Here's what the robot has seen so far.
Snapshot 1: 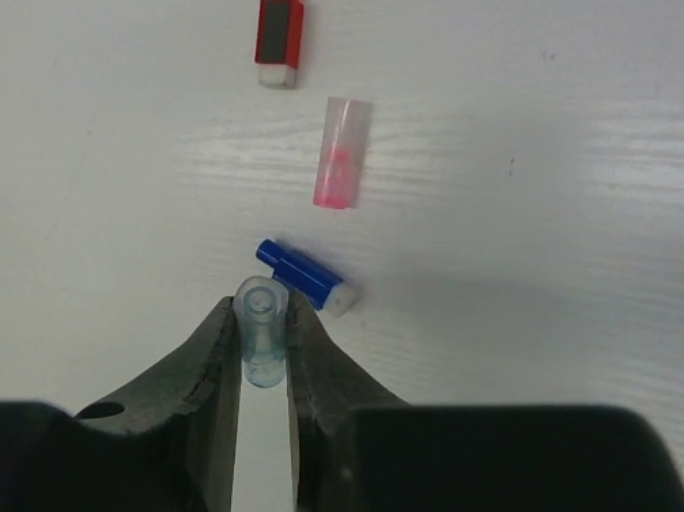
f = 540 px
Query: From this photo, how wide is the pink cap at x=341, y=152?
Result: 0.016 meters
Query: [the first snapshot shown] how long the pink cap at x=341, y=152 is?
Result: 0.039 meters
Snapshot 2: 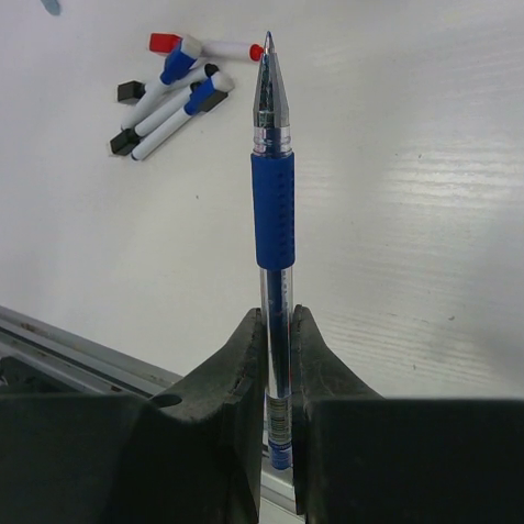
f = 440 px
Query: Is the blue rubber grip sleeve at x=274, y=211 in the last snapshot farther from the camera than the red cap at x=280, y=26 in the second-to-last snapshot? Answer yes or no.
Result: no
